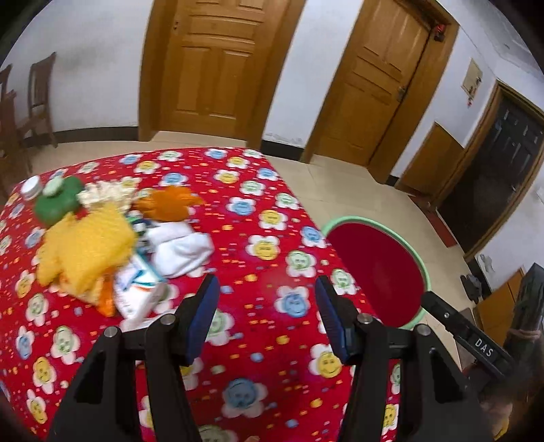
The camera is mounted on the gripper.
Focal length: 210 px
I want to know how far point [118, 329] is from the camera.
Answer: 0.061 m
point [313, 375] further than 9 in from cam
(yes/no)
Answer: no
